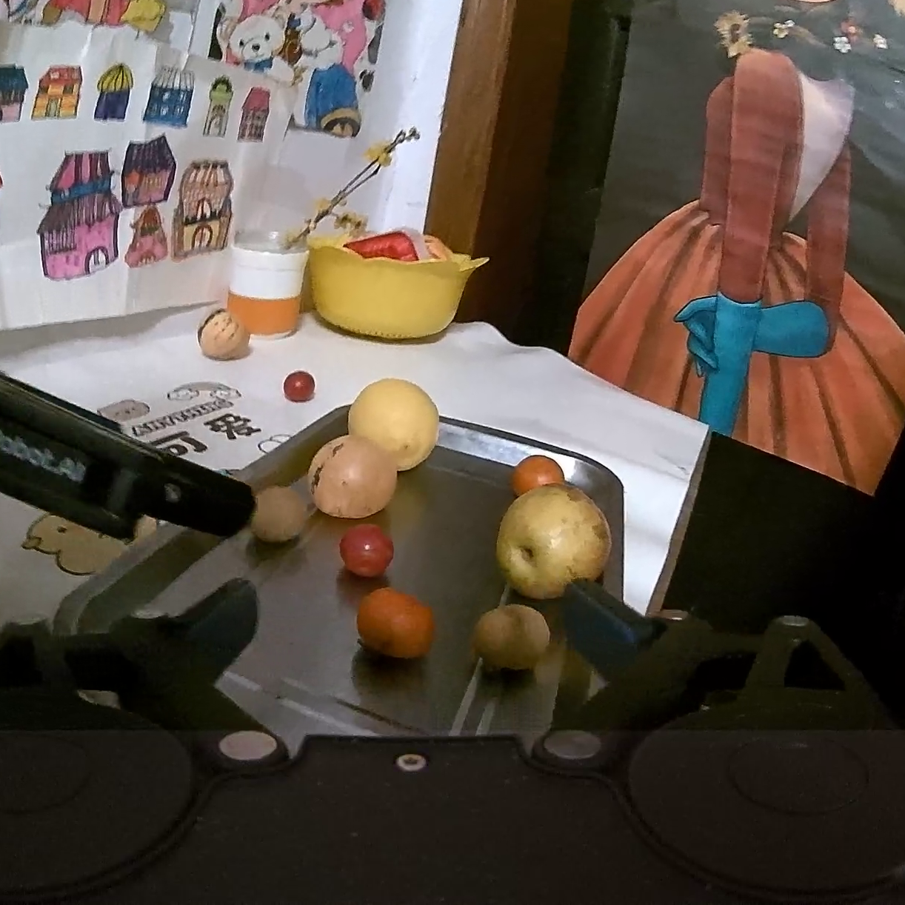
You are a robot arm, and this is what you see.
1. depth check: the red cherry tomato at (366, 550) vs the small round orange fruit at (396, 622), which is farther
I think the red cherry tomato.
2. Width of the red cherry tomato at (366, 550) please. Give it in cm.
Close to 2.4 centimetres.
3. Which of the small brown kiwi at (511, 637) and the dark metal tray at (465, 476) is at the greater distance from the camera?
It would be the dark metal tray.
